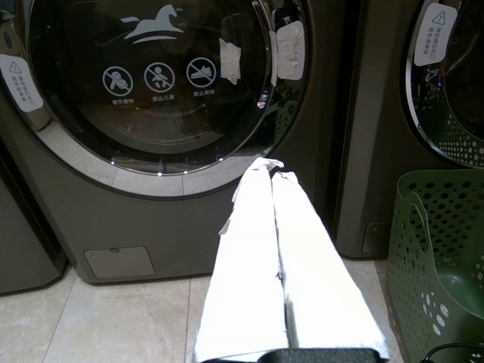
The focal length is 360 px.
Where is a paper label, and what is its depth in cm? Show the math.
Location: (291, 42)
Edge pixels: (290, 24), (292, 79)
Span in the image = sqrt((292 - 290)^2 + (79 - 24)^2) = 55 px
Actual span ≈ 9.3 cm
Distance = focal length * actual span / span in the image = 360 * 9.3 / 55 = 60.9 cm
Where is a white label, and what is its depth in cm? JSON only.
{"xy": [14, 67], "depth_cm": 58.0}
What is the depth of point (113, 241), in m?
0.85
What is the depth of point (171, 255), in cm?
89.7
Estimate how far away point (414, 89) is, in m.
0.66
